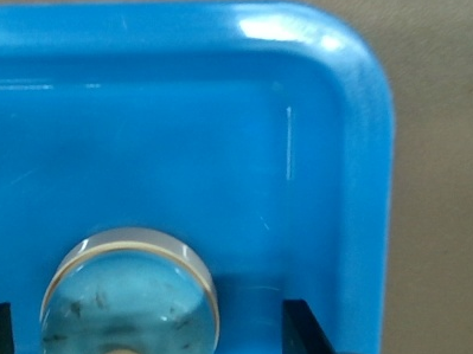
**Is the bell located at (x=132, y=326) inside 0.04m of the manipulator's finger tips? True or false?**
True

